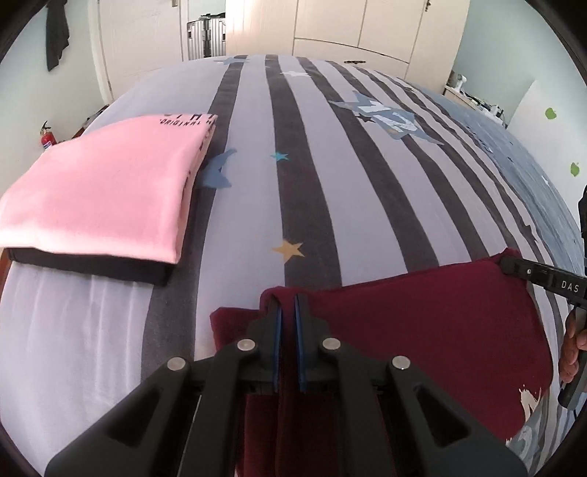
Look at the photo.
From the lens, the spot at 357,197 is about 21.9 cm away.
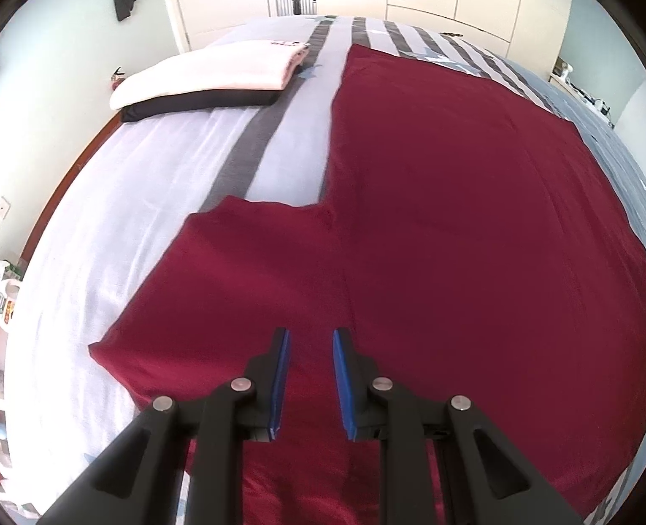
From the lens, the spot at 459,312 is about 14.5 cm away.
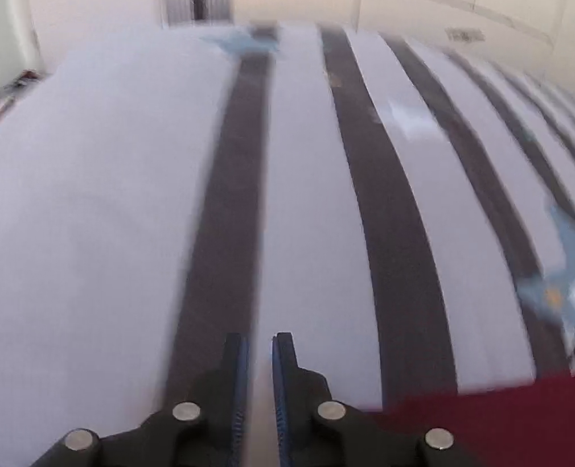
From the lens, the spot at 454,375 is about 14.1 cm away.
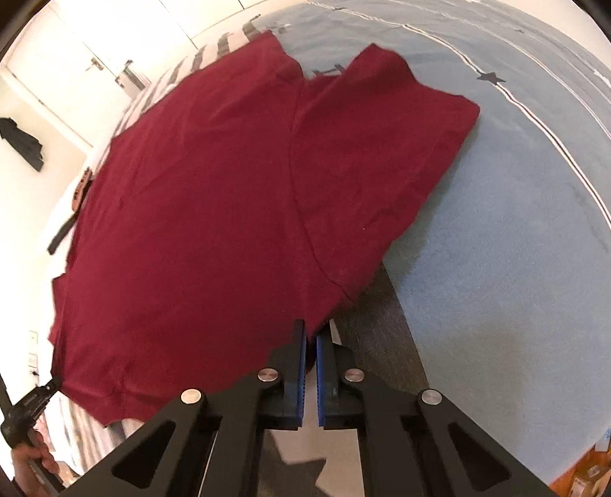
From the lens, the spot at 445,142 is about 13.5 cm away.
